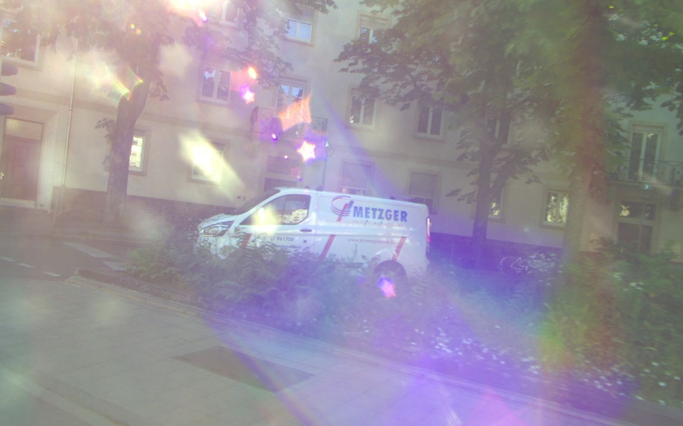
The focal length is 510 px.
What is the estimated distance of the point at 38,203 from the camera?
1807 cm

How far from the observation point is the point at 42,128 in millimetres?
18169

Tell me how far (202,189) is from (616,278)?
17.2 meters

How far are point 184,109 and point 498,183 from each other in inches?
477

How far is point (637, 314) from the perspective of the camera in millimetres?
4888

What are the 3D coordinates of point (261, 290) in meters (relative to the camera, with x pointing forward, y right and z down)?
(6.49, -1.03, 0.96)

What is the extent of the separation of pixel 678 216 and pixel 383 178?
40.6 ft

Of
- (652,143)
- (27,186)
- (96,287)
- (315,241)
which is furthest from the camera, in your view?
(652,143)

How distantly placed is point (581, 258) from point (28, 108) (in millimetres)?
17805

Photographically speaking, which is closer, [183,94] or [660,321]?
[660,321]

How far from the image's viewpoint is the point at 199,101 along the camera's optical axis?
1987 cm

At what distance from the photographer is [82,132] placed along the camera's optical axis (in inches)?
716

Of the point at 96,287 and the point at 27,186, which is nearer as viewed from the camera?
the point at 96,287

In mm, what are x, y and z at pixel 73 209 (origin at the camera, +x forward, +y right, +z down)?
(18146, -9704, -135)

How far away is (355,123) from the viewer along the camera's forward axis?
26.2 metres

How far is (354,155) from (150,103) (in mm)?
8360

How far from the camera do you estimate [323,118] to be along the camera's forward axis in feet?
70.6

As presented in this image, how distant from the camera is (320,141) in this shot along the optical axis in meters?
20.5

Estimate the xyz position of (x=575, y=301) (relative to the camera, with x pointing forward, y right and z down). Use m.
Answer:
(6.59, 2.96, 1.09)

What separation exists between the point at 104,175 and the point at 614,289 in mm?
17821

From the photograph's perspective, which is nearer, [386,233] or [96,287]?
[96,287]

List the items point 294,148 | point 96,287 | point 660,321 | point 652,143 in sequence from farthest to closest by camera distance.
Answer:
point 652,143 > point 294,148 > point 96,287 > point 660,321

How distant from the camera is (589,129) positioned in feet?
24.3
